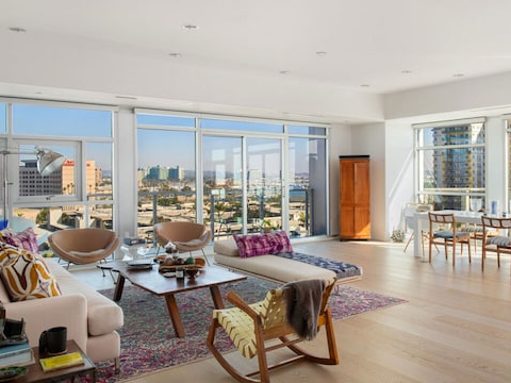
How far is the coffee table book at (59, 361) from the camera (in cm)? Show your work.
Edges: (40, 365), (83, 357)
True size ≈ 22.4 cm
Apparent size = √((83 - 40)² + (365 - 357)²) = 44 px
Focal length ≈ 470 px
Distance from the camera = focal length · true size / apparent size = 470 · 22.4 / 44 = 239.3 cm
